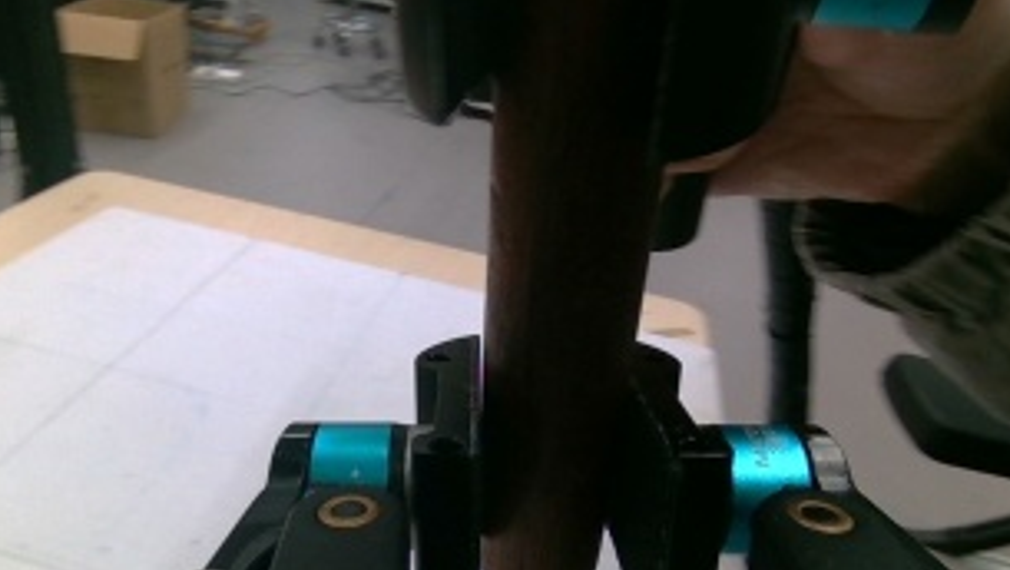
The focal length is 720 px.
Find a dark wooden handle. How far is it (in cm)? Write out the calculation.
Location: (574, 187)
Edges: (490, 277), (639, 285)
Size in the image = sqrt((639 - 490)**2 + (285 - 277)**2) = 149 px
Physical size ~ 1.7 cm
Depth = focal length * physical size / size in the image = 720 * 1.7 / 149 = 8.2 cm
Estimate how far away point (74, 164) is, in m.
1.31
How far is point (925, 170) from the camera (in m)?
0.19
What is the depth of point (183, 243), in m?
0.56
